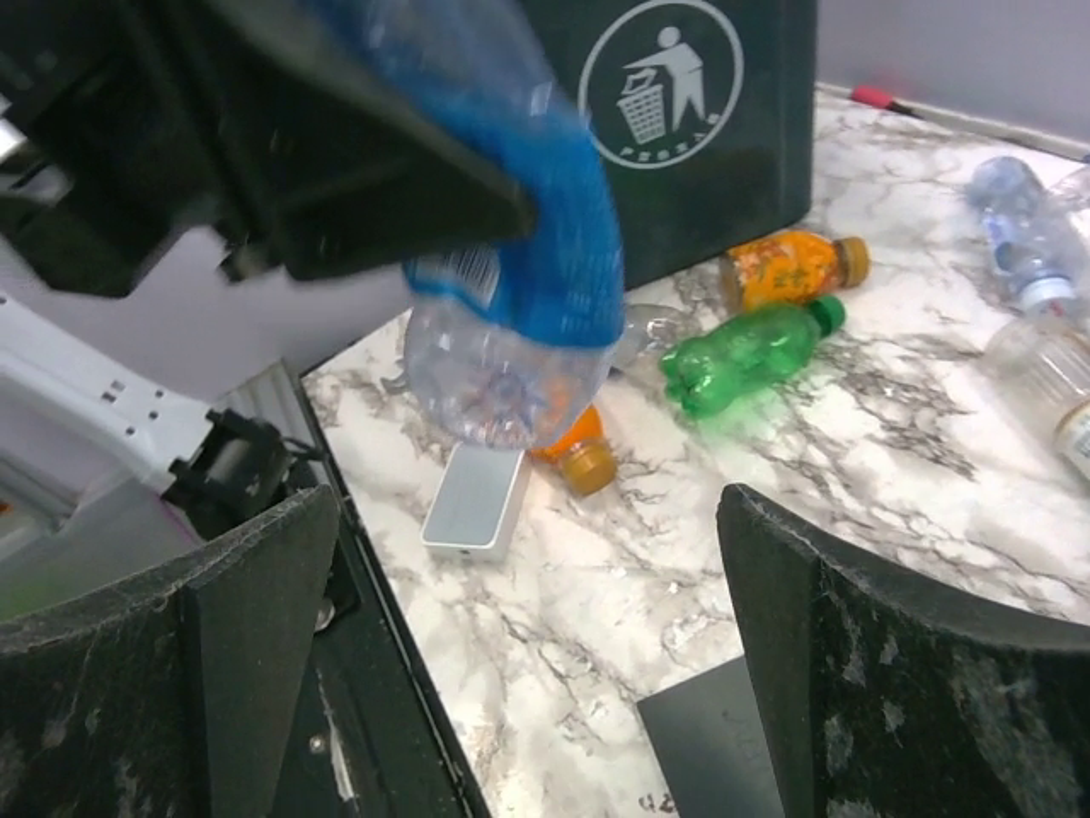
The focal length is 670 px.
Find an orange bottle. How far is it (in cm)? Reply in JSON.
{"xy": [792, 264], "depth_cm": 55.0}
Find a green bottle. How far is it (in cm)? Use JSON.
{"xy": [767, 345], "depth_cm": 50.8}
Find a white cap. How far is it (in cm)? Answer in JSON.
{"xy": [1046, 290], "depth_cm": 47.2}
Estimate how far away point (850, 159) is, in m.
0.696
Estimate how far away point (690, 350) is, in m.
0.502
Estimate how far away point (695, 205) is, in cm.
60.7
